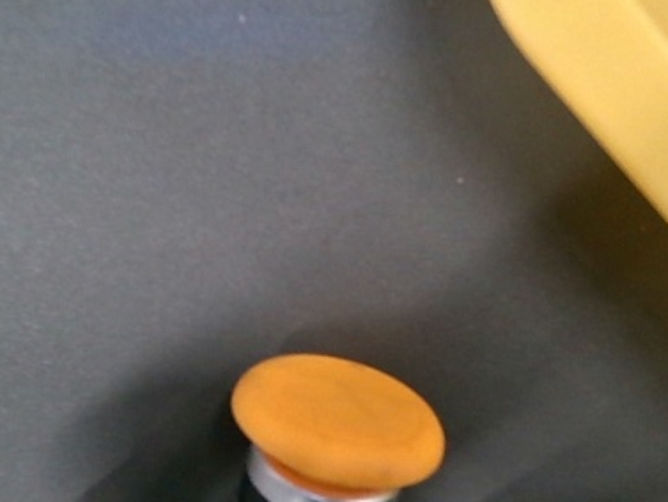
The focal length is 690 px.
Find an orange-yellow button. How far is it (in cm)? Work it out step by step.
Pixel: (339, 421)
Edge pixels: (232, 396), (444, 449)
Apparent size = sqrt((444 - 232)**2 + (449 - 396)**2) = 219 px
True size ~ 3.9 cm
Distance = focal length * true size / apparent size = 690 * 3.9 / 219 = 12.3 cm
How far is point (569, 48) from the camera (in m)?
0.093
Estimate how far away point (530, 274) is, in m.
0.135
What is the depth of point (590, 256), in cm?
13.4
